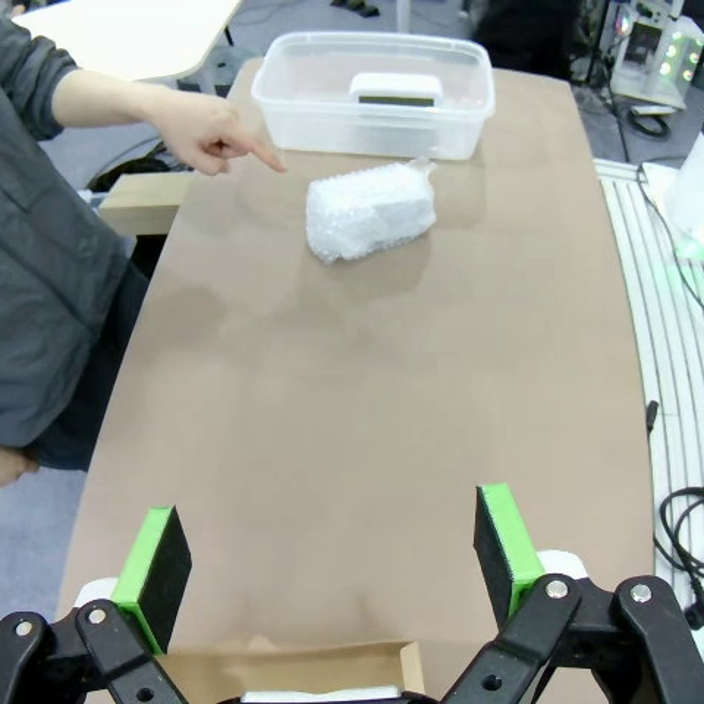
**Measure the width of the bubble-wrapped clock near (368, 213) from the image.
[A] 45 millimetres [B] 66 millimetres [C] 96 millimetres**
[C] 96 millimetres

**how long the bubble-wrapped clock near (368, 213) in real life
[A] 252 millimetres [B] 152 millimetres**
[B] 152 millimetres

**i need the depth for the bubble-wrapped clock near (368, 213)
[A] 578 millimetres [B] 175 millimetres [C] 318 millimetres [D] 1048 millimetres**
[A] 578 millimetres

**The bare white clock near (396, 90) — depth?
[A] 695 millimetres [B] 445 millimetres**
[A] 695 millimetres

